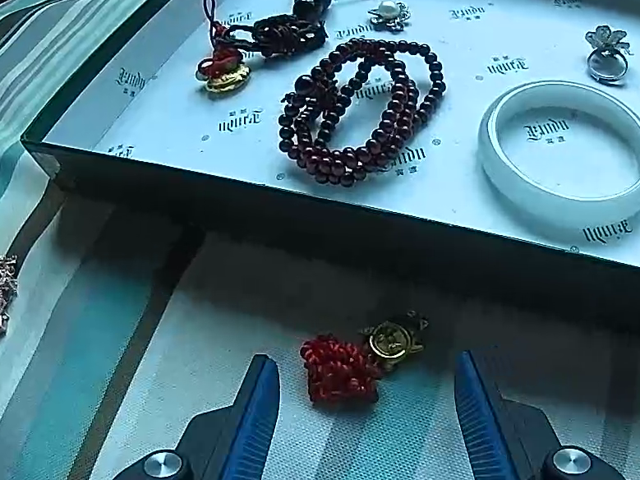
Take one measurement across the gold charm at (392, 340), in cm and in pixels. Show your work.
True size ≈ 1.8 cm
Edge pixels: (372, 353), (425, 319)
Apparent size = √((425 - 372)² + (353 - 319)²) = 63 px
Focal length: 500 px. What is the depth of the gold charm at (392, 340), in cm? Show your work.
Depth = focal length × true size / apparent size = 500 × 1.8 / 63 = 14.3 cm
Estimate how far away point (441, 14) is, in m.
0.237
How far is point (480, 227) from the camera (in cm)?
16.3
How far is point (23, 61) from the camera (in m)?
0.284
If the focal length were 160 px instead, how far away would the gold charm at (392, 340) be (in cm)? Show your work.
Depth = focal length × true size / apparent size = 160 × 1.8 / 63 = 4.6 cm
